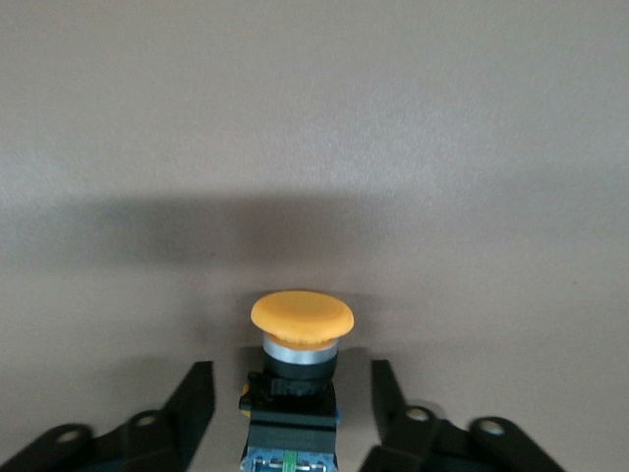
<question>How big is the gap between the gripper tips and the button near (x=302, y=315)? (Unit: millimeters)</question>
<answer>37 millimeters</answer>
